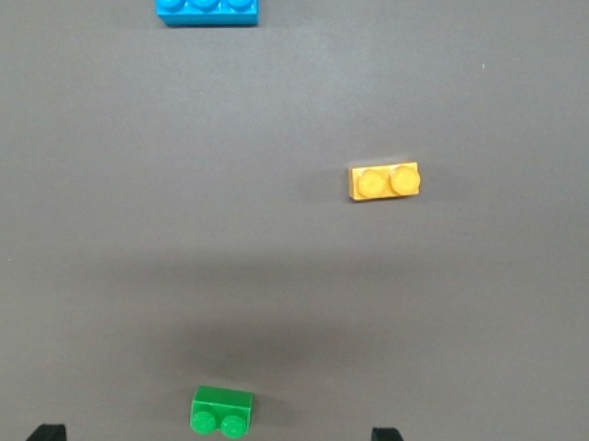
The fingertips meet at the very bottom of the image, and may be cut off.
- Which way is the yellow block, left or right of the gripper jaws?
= right
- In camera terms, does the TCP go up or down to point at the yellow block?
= up
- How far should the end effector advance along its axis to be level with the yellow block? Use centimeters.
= 33.0
